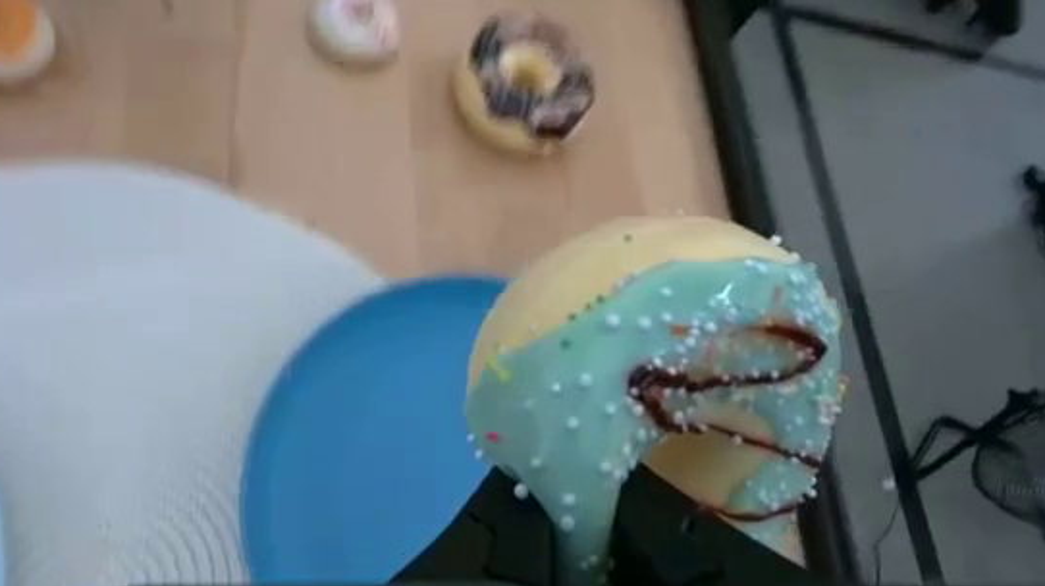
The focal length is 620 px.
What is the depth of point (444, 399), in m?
0.293
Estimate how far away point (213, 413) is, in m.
0.269
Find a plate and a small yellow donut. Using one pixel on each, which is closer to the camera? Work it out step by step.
Plate: pixel (363, 469), depth ≈ 27.4 cm
Small yellow donut: pixel (521, 85), depth ≈ 35.6 cm
Depths: 27.4 < 35.6
Answer: plate
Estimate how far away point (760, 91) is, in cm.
178.1
